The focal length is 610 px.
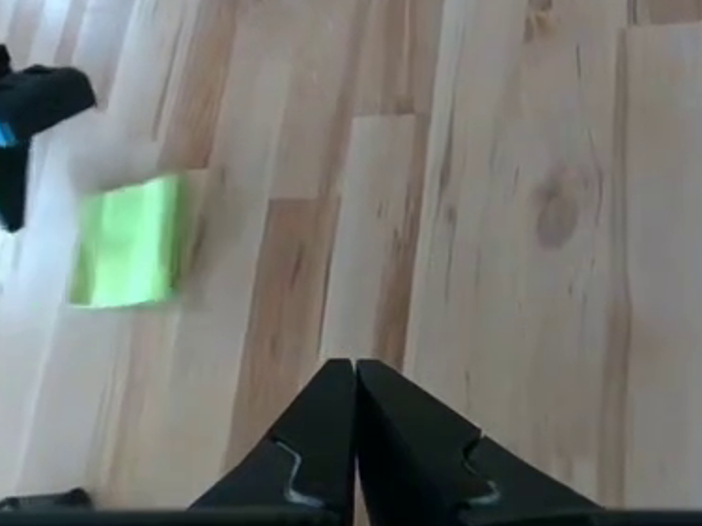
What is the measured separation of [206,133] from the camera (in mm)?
373

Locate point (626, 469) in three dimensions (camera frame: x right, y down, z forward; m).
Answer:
(0.114, 0.086, 0.256)

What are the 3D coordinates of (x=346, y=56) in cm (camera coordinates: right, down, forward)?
(-0.3, -12.1, 35.9)

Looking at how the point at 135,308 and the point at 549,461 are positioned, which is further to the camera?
the point at 135,308

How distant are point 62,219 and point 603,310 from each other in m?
0.328

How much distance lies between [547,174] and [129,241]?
241mm

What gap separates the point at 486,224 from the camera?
0.998 feet

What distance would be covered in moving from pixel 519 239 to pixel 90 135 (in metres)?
0.289

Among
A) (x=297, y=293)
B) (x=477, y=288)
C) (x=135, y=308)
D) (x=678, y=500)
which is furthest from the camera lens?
(x=135, y=308)

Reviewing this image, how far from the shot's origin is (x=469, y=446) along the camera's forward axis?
0.239 feet

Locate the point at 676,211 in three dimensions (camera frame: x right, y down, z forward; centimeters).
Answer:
(14.5, -2.3, 28.0)

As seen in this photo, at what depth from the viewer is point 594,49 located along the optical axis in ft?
1.034

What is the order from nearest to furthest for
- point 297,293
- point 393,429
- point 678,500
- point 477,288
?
1. point 393,429
2. point 678,500
3. point 477,288
4. point 297,293

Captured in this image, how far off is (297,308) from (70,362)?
5.90 inches

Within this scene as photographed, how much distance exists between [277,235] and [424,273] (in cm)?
8.6

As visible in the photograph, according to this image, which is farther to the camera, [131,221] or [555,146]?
[131,221]

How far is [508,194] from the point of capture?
30.6 cm

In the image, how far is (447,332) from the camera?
0.965ft

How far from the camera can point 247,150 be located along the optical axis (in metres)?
0.361

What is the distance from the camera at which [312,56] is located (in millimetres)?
366

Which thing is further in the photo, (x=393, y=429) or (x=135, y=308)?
(x=135, y=308)

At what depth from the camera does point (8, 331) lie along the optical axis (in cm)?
37.5

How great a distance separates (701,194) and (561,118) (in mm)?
73
